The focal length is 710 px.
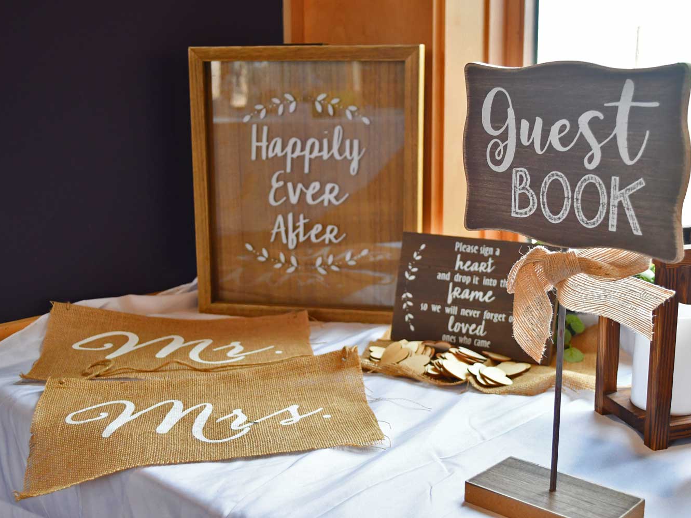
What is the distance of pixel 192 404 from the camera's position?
3.17ft

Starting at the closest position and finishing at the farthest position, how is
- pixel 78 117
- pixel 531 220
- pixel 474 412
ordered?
pixel 531 220 → pixel 474 412 → pixel 78 117

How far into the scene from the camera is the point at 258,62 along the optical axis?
1.35 meters

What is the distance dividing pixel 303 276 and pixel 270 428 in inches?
21.3

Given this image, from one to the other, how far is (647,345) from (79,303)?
3.32 ft

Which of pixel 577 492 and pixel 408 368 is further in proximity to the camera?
pixel 408 368

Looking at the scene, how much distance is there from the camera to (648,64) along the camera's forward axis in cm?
126

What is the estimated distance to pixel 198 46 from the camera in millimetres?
1505

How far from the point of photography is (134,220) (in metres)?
1.48

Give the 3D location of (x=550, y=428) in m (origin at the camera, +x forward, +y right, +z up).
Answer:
(0.89, 0.26, -0.21)

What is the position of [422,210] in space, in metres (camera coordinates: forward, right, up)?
(1.38, 0.15, 0.10)

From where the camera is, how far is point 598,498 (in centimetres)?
68

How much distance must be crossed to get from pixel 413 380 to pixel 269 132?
0.58 m

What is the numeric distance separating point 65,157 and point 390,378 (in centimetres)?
76

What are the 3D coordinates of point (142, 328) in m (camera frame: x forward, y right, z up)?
(1.29, -0.37, -0.13)

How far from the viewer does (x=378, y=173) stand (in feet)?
4.38

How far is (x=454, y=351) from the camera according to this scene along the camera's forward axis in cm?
112

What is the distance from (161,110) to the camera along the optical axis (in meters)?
1.49

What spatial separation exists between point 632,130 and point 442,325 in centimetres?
64

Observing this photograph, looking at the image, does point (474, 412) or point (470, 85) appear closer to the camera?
point (470, 85)

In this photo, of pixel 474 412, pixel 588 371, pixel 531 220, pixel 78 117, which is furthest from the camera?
pixel 78 117

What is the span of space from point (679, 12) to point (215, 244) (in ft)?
3.14
